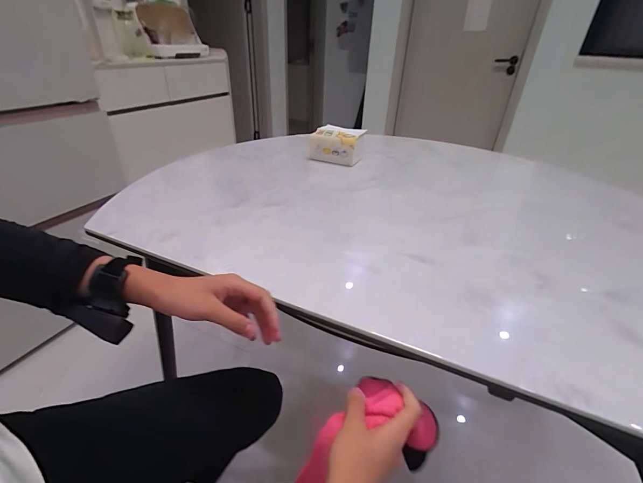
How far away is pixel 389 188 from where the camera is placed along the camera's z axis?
81.0 centimetres

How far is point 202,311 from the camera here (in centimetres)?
37.4

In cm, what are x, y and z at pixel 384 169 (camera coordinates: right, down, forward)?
(16.5, -18.8, 85.4)

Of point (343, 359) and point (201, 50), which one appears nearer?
point (343, 359)

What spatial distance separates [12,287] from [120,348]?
0.597 meters

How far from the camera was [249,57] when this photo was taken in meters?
2.528

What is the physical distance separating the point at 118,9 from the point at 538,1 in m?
2.422

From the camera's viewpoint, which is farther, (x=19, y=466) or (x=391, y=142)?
(x=391, y=142)

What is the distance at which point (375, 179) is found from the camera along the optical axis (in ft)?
2.797

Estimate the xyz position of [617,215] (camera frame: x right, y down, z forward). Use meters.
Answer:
(0.653, -0.058, 0.722)

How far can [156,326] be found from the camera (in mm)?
890

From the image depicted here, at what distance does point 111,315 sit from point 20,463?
0.205m

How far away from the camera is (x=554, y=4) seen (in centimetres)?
203.5

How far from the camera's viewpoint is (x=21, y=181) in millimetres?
1388

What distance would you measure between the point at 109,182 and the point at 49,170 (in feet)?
0.785

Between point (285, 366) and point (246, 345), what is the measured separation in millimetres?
180

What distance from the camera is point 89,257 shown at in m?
0.389

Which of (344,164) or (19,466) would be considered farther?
(344,164)

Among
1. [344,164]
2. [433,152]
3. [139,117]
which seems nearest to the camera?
[344,164]

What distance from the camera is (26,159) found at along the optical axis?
4.453ft

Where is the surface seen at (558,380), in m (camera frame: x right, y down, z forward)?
(0.260, 0.152, 0.358)

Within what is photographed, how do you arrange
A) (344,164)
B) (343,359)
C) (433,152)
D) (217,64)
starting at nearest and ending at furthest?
(344,164) < (433,152) < (343,359) < (217,64)

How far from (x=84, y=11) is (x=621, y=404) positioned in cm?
197.3
